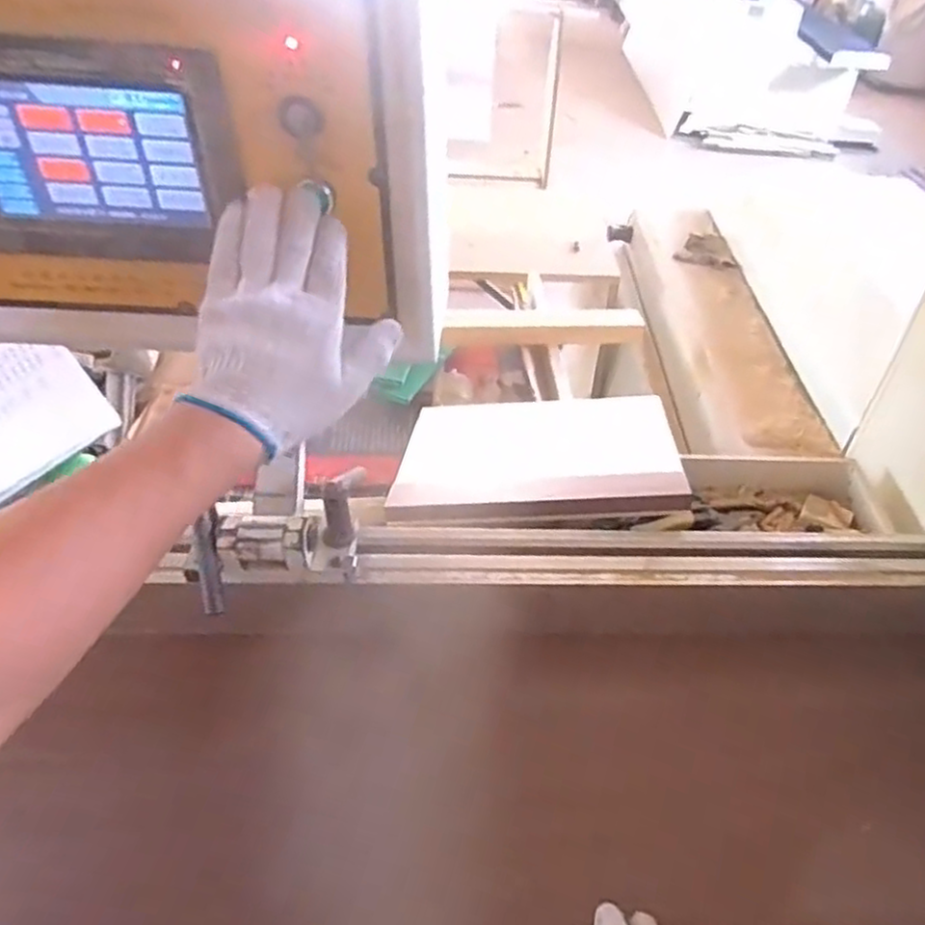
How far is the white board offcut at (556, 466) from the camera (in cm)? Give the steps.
Endpoints: (385, 500), (691, 486)
Physical size ≈ 38.4 cm
Apparent size = √((691 - 385)² + (500 - 486)²) = 306 px
Focal length ≈ 700 px
Depth = focal length · physical size / apparent size = 700 · 38.4 / 306 = 87.8 cm
